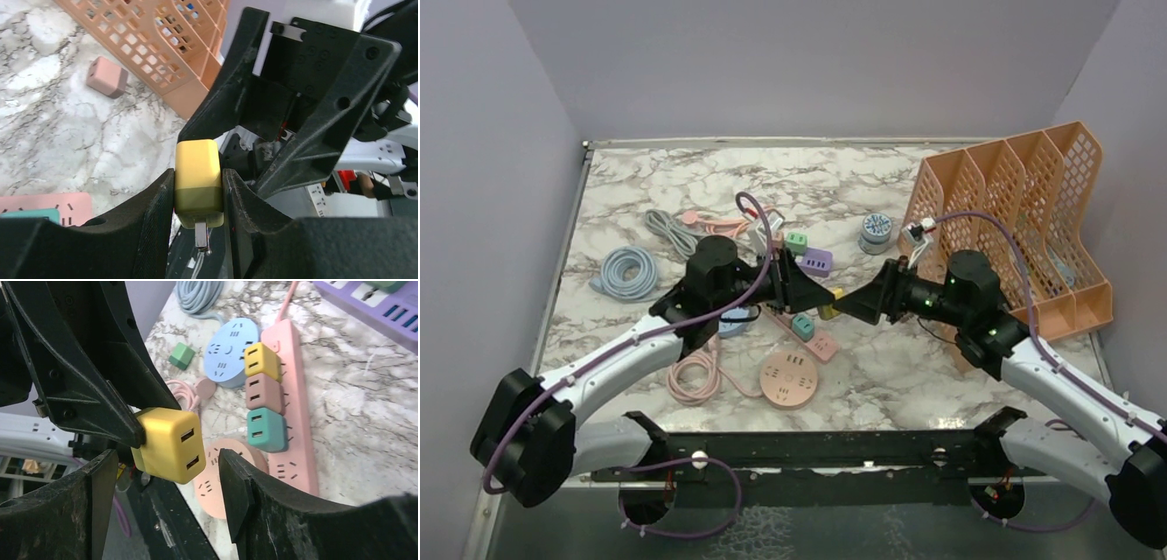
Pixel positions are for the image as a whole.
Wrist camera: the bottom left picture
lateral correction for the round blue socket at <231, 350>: right
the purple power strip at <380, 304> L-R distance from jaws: right 20.7 cm
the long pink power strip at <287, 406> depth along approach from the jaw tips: 12.0 cm
